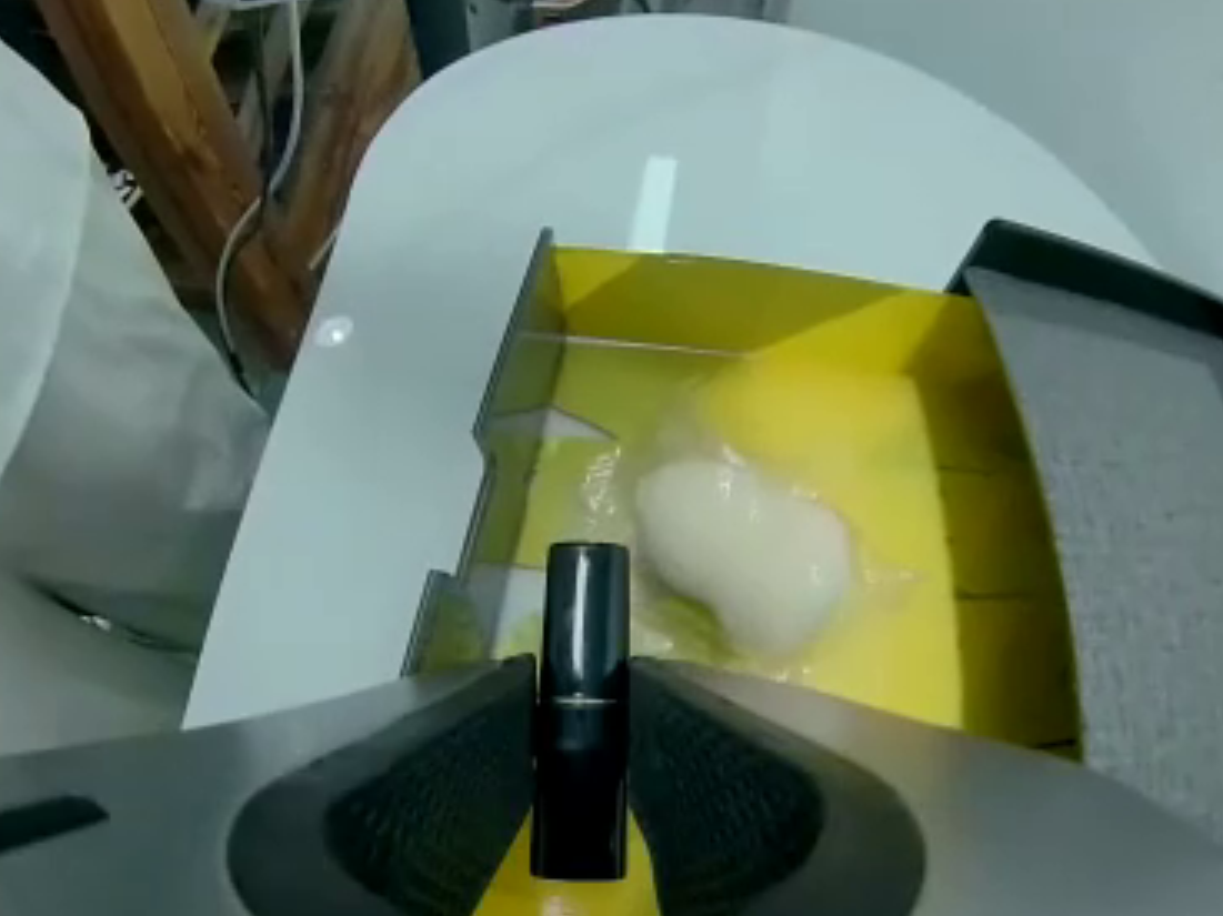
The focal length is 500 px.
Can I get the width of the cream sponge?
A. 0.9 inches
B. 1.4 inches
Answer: B
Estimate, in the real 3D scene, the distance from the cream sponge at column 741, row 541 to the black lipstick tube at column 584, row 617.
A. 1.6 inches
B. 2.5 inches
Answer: A
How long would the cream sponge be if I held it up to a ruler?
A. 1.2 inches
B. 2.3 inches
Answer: B
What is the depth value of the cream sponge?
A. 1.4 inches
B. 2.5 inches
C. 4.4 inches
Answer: C
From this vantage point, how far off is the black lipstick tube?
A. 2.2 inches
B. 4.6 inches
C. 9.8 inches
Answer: B
